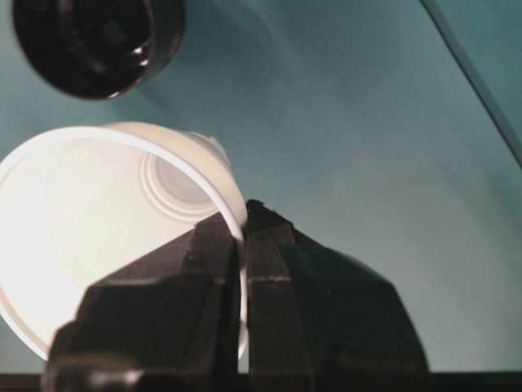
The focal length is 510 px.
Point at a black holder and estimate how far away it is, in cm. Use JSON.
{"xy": [94, 42], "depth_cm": 29.8}
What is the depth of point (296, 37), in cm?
29.5
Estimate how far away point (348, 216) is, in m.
0.340
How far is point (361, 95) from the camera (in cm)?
30.6
